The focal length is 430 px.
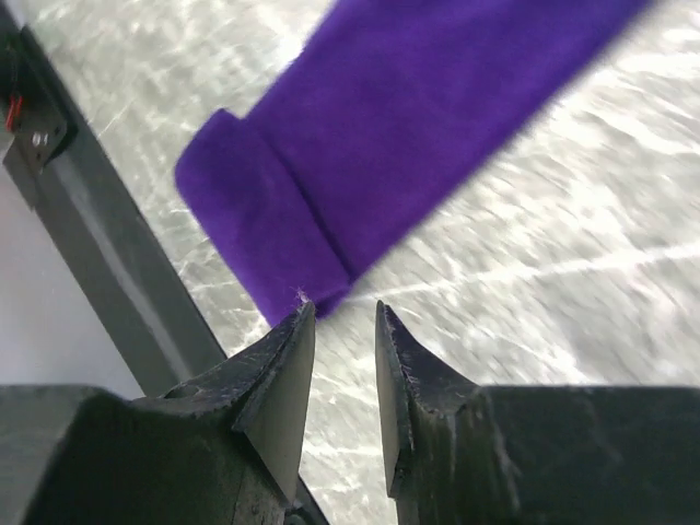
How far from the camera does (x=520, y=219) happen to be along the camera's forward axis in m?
0.271

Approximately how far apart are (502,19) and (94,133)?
1.219 feet

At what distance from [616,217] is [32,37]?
53.6 centimetres

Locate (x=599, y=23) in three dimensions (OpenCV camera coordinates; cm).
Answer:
(13.3, -13.1, 23.4)

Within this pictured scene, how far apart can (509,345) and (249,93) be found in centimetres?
26.6

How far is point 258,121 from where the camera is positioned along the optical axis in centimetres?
32.5

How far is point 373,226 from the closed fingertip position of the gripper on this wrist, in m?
0.161

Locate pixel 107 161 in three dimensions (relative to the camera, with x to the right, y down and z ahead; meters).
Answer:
(-0.238, -0.094, 0.404)

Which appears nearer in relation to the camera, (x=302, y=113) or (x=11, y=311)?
(x=302, y=113)

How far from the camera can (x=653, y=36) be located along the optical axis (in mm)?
228

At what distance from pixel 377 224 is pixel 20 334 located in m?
0.473

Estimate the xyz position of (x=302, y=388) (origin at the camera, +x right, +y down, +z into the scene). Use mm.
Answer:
(-16, 36, 120)

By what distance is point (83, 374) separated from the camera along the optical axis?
0.468m

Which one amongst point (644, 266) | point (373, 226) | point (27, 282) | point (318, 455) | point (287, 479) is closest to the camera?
point (287, 479)

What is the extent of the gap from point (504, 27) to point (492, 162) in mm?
78

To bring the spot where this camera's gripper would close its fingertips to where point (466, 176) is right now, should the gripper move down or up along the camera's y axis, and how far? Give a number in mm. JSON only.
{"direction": "up", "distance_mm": 72}

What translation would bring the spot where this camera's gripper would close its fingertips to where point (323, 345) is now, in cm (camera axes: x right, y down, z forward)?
(-2.3, 4.9, 19.6)

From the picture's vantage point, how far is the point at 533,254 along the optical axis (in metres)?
0.271

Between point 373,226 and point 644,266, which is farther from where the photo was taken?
point 373,226

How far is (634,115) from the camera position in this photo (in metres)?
0.238

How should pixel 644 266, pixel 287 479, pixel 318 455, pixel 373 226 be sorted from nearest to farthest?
1. pixel 287 479
2. pixel 644 266
3. pixel 373 226
4. pixel 318 455

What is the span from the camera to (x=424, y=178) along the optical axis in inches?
11.24

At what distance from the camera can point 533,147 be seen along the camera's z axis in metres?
0.261

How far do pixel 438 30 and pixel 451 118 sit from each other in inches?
2.14

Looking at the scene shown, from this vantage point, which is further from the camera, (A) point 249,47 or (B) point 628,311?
(A) point 249,47

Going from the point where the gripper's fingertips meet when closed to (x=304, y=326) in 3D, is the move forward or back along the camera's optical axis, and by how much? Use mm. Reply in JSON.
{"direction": "back", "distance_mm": 25}

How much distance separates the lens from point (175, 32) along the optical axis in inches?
13.76
